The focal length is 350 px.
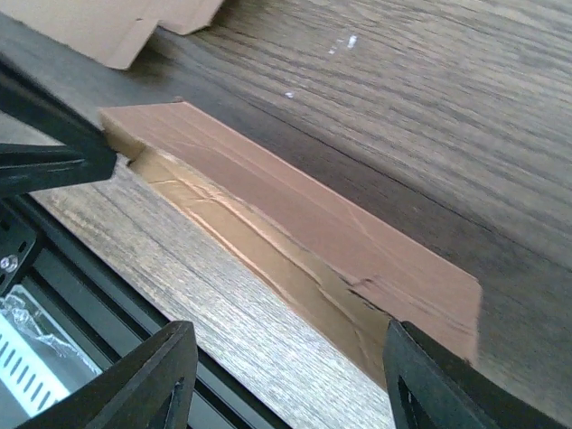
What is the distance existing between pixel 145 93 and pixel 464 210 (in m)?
0.290

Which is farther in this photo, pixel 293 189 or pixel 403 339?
pixel 293 189

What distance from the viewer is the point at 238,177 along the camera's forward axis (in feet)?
0.493

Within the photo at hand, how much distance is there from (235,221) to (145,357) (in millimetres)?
94

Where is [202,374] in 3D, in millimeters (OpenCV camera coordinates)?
(-60, 116, 253)

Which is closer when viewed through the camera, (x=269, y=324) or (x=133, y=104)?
(x=269, y=324)

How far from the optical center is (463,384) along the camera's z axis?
6.2 centimetres

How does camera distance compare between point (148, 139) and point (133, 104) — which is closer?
point (148, 139)

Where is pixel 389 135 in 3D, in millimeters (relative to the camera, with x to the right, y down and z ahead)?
(74, -56, 252)

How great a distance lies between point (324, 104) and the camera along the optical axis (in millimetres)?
273

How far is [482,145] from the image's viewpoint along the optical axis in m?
0.233

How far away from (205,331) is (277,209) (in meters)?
0.164

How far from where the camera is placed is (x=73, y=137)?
0.530ft

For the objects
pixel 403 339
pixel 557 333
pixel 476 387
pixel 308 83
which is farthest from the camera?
pixel 308 83

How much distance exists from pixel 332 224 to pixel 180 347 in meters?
0.072

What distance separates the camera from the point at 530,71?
23.4 cm

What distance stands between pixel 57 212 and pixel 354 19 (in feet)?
1.039

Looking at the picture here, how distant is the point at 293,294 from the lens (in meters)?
0.149

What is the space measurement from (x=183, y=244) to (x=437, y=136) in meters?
0.206

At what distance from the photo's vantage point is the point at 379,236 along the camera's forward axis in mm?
141

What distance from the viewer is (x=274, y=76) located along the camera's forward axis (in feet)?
0.958

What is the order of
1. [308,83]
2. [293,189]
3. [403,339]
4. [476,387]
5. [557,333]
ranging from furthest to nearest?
[308,83] > [557,333] > [293,189] > [403,339] > [476,387]

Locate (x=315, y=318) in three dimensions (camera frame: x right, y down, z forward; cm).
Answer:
(1.2, 4.3, 14.5)
